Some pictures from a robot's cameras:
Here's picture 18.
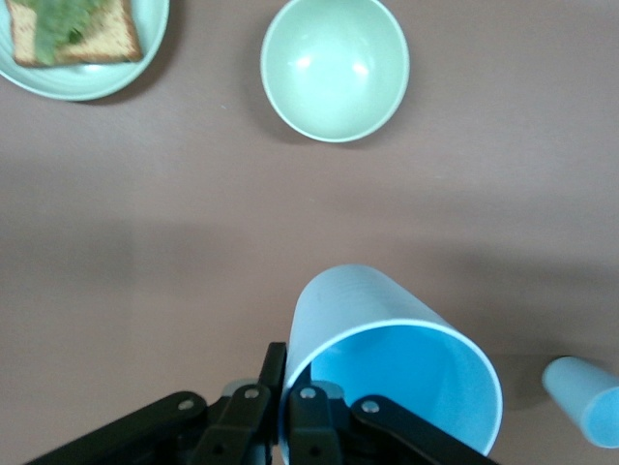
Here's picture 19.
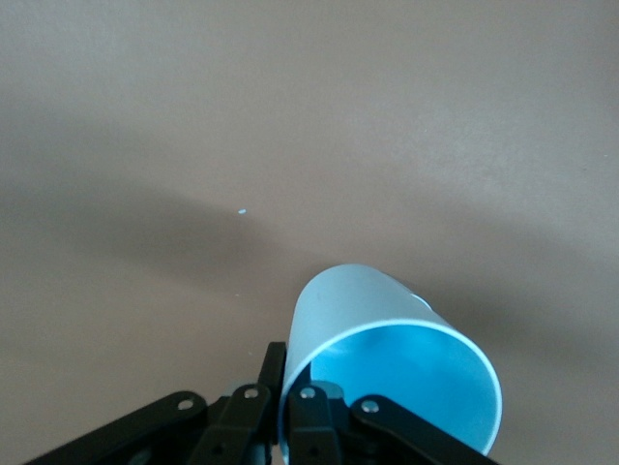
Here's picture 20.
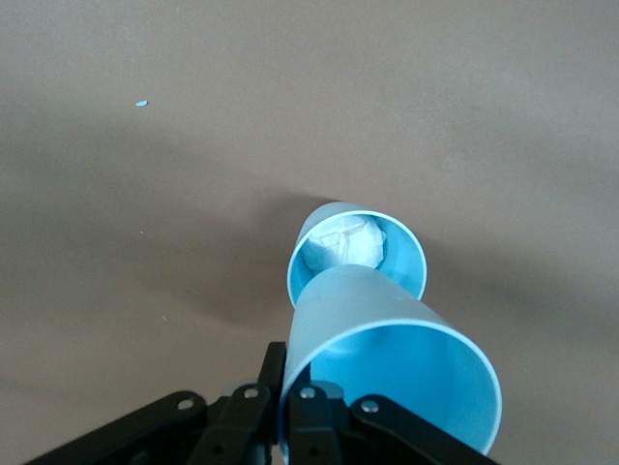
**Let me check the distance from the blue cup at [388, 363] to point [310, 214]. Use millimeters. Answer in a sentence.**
The distance from the blue cup at [388, 363] to point [310, 214] is 121 millimeters.

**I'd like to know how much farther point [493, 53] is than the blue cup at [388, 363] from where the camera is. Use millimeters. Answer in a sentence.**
Point [493, 53] is more remote from the camera than the blue cup at [388, 363] by 61 millimeters.

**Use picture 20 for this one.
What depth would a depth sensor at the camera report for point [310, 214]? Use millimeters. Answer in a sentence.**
As far as I can tell, point [310, 214] is 271 millimeters from the camera.

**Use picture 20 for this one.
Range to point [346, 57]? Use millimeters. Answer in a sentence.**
The distance from the camera to point [346, 57] is 246 millimeters.

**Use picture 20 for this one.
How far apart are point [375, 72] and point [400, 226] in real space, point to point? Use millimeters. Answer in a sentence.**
Point [400, 226] lies at a distance from point [375, 72] of about 104 millimeters.

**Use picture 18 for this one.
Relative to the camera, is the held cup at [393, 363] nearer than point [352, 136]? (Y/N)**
Y

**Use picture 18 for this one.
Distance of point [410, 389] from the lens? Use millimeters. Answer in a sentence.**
Seen from the camera, point [410, 389] lies at a depth of 172 millimeters.

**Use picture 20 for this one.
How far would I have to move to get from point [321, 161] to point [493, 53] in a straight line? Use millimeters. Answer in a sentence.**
Point [321, 161] and point [493, 53] sit about 136 millimeters from each other.

